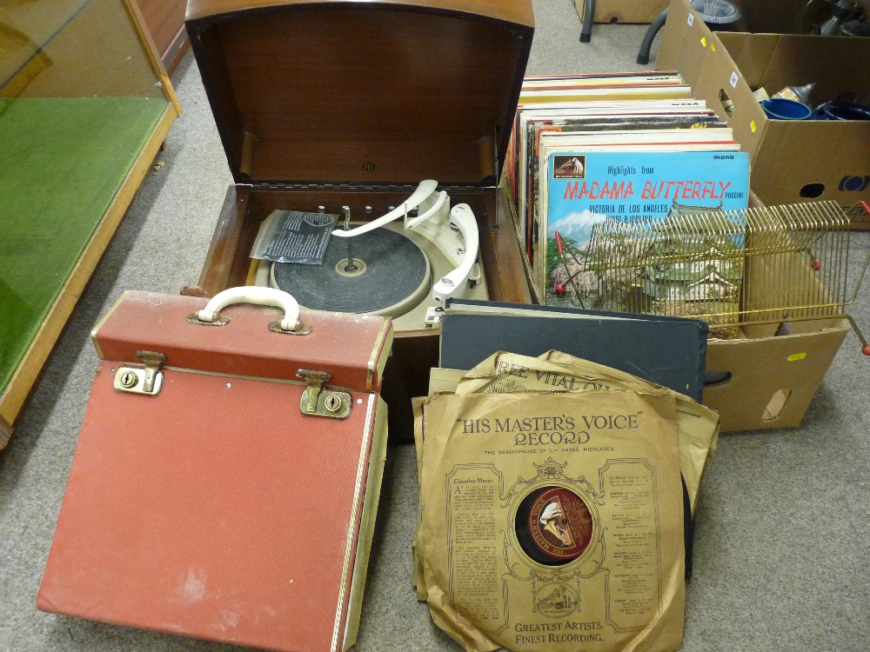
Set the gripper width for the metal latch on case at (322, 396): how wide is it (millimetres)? 49
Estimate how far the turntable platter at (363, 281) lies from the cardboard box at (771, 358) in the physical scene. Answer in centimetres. 53.1
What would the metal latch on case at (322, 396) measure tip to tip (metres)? 0.073
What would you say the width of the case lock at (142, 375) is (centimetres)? 5.2
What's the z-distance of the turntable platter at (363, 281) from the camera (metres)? 1.066
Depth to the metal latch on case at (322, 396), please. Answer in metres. 0.883
